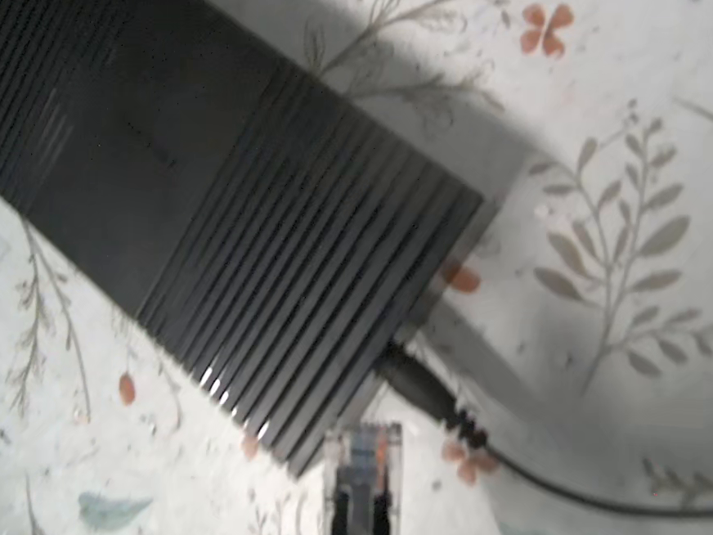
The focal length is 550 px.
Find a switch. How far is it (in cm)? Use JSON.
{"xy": [190, 178], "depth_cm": 12.0}
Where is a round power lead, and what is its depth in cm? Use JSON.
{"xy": [424, 395], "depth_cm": 10.9}
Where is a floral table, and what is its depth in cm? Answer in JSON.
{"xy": [709, 391], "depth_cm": 11.5}
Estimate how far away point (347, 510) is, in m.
0.082
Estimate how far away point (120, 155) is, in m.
0.126
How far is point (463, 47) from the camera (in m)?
0.129
